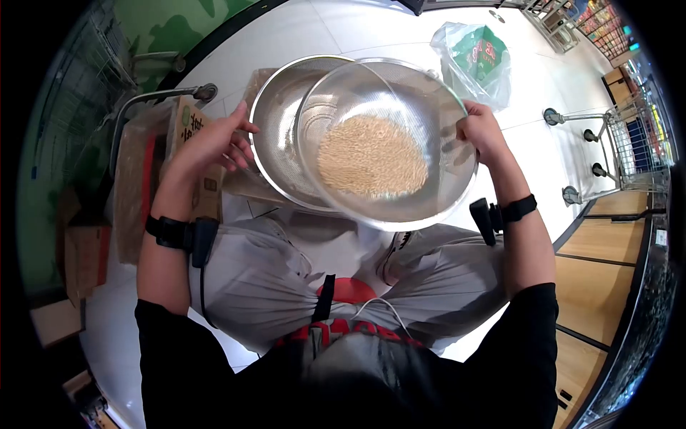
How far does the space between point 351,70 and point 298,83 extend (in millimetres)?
145

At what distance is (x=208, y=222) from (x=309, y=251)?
1.787ft

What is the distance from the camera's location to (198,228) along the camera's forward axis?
0.790ft

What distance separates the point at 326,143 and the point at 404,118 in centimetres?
16.0

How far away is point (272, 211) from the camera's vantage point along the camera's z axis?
0.76m

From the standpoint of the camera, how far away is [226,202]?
2.500 ft

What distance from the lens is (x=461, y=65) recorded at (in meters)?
0.37

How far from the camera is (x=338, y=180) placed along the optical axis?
34.4 cm

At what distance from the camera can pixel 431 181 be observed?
364 mm

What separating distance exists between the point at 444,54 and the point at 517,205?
346 mm

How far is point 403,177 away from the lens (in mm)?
362

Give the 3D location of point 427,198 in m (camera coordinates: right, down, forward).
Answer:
(0.126, -0.029, 0.343)

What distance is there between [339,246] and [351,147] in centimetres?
49.0

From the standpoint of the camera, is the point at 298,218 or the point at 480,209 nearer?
the point at 480,209

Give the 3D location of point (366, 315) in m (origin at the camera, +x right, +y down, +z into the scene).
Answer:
(0.036, 0.221, 0.451)

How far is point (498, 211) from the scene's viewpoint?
0.26 meters

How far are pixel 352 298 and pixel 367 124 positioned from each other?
0.54 metres

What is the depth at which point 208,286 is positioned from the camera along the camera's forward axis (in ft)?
0.89

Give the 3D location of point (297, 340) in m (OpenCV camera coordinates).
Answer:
(-0.084, 0.197, 0.299)
